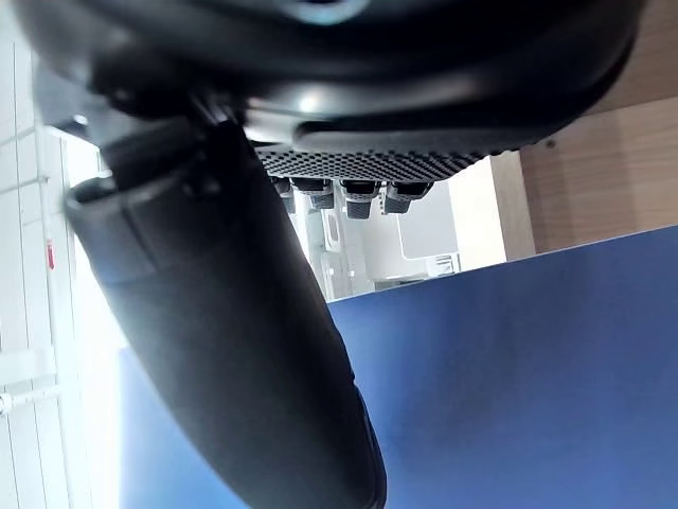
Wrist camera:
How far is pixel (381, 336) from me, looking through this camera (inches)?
5.5 inches

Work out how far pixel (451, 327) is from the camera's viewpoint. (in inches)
5.3 inches

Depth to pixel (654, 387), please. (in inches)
4.6 inches

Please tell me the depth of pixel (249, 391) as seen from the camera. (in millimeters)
61 millimeters

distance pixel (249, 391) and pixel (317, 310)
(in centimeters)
2.1 centimeters

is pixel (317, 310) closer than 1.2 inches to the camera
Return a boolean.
false

